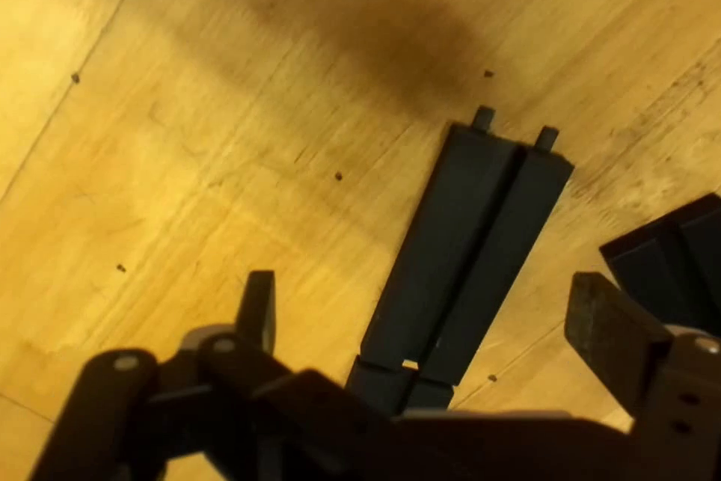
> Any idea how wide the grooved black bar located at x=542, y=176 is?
2.8 centimeters, roughly.
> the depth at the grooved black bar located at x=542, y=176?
28.5 centimeters.
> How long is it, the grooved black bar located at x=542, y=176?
I'd put the grooved black bar located at x=542, y=176 at 15.2 centimeters.
